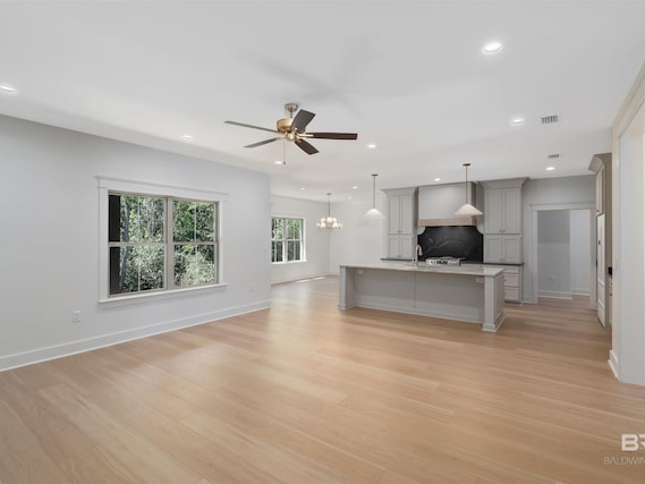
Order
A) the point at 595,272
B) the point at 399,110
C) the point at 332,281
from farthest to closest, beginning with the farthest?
the point at 332,281 → the point at 595,272 → the point at 399,110

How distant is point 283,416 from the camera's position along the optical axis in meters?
2.59

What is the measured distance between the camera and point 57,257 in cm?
400

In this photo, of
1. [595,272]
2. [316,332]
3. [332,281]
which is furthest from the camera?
[332,281]

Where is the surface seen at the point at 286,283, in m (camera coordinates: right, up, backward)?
(-1.10, -1.29, -10.11)

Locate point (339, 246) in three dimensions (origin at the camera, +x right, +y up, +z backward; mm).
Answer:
(648, -169, -12148)

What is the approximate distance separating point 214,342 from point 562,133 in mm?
5212

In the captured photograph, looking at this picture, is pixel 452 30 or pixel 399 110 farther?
pixel 399 110

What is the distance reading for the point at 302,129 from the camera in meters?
3.08

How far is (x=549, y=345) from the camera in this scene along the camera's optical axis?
13.7ft

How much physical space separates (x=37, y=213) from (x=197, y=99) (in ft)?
7.90

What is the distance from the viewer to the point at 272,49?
231 centimetres

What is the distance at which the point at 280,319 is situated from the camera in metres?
5.70

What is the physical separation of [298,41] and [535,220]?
6.78 m

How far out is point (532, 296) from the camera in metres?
6.90

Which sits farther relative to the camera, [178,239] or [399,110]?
[178,239]

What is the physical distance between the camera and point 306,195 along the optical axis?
401 inches

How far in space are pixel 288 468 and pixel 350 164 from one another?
4.74m

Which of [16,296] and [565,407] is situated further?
[16,296]

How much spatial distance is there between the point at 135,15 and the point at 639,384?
16.5ft

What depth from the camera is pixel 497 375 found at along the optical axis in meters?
3.26

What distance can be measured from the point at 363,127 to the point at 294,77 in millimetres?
1366

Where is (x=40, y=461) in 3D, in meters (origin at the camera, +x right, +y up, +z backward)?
(-1.78, -1.39, -2.14)
